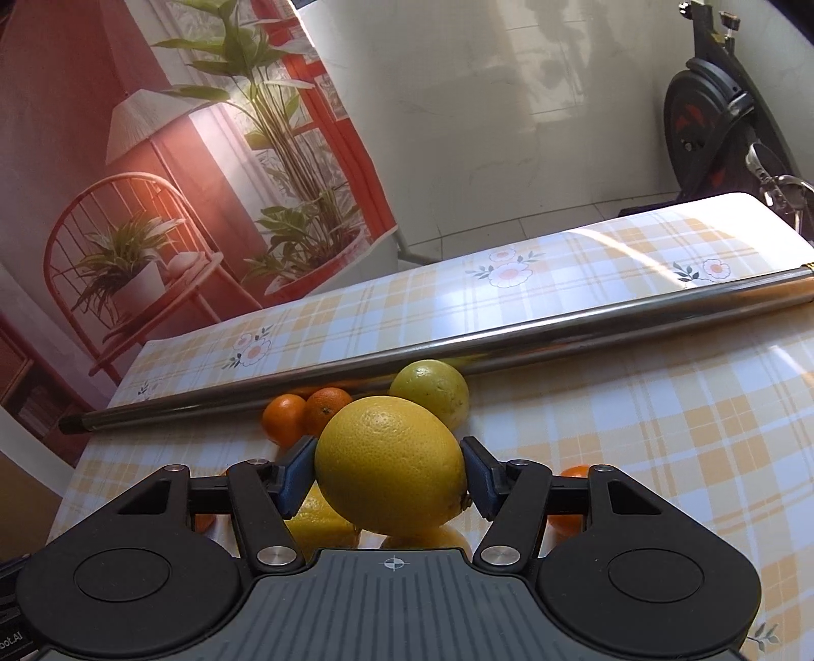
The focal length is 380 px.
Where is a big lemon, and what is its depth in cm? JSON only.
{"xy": [388, 464], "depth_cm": 11.0}
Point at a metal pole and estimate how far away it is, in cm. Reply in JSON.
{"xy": [614, 324], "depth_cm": 21.0}
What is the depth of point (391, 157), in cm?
115.1
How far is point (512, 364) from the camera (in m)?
0.24
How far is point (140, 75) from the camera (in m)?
0.54
